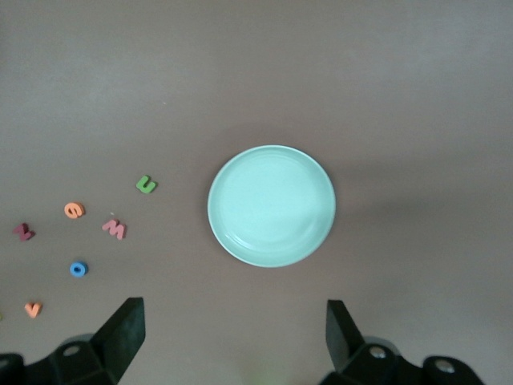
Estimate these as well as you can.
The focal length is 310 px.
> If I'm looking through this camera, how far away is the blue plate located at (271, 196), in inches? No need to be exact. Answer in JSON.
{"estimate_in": 20}
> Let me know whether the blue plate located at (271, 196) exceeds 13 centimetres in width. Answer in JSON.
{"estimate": true}
